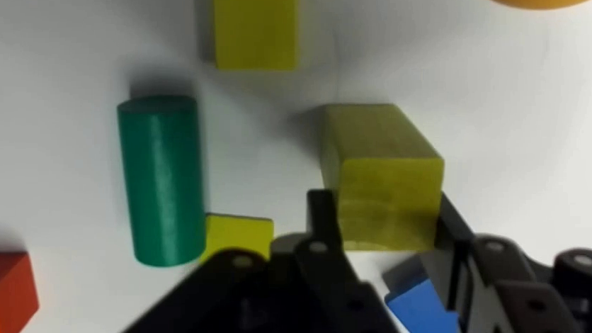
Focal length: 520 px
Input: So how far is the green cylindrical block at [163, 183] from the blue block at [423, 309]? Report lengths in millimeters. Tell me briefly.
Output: Somewhere around 116 mm.
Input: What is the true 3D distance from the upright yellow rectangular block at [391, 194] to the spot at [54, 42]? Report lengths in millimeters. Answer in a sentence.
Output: I'd say 134 mm.
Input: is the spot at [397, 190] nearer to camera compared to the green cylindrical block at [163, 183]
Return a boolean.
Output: true
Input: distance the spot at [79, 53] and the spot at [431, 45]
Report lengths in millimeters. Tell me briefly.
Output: Just about 129 mm.
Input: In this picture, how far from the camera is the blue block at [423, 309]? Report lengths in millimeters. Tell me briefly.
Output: Depth: 211 mm.
